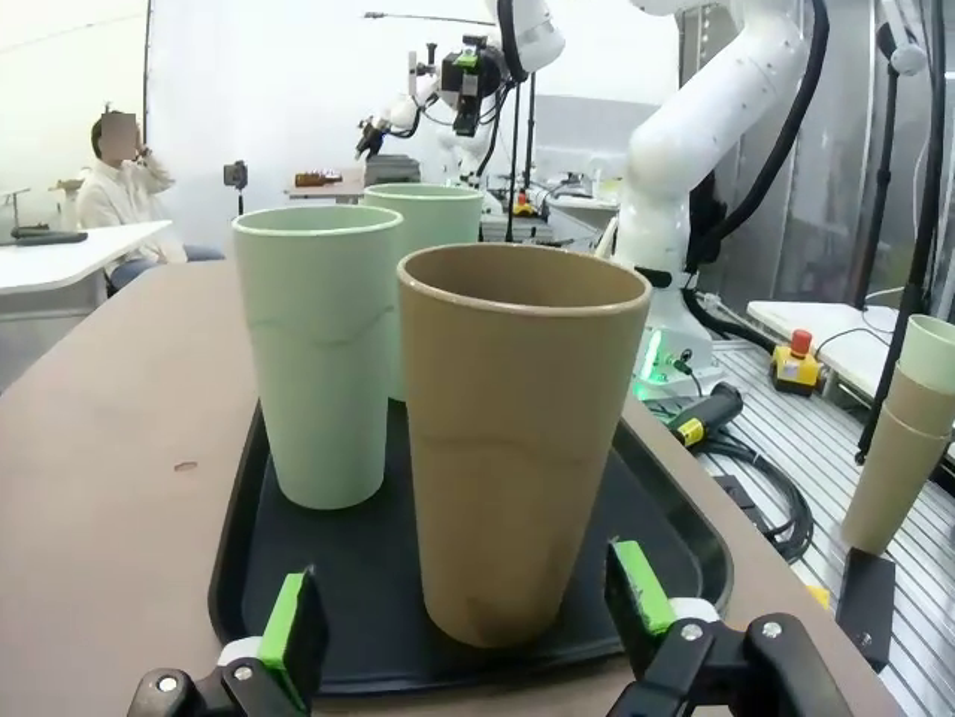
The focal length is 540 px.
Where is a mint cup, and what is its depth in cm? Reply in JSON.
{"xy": [317, 265], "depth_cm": 21.0}
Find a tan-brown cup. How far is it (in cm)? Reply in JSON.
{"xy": [523, 335], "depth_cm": 13.6}
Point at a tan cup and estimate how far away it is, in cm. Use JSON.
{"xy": [903, 459], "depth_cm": 39.2}
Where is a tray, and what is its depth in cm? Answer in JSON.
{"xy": [385, 650], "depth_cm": 20.0}
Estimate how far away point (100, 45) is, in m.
2.33
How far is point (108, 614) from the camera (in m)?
0.19
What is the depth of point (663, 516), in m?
0.29
